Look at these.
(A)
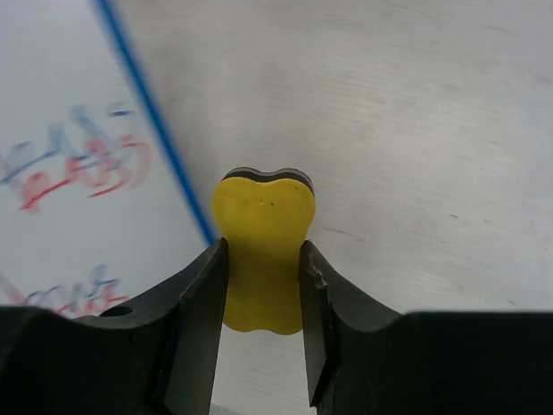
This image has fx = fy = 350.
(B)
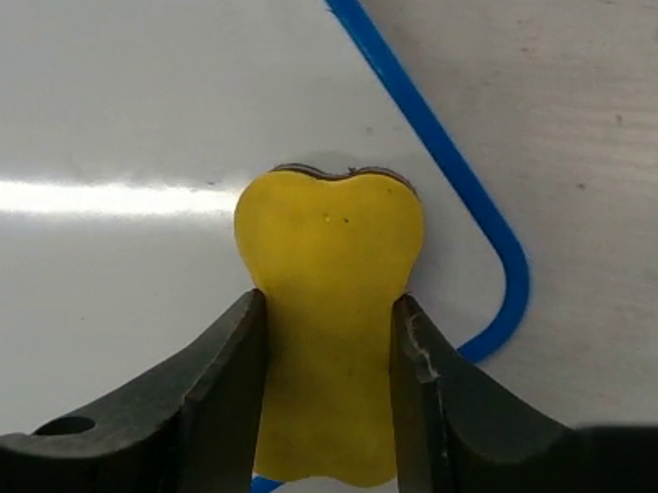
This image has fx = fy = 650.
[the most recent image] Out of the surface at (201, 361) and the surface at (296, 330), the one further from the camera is the surface at (296, 330).
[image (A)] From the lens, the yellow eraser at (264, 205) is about 0.13 m away.
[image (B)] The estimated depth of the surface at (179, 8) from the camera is 0.21 m.
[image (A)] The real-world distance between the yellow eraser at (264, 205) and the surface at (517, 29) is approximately 0.18 m.
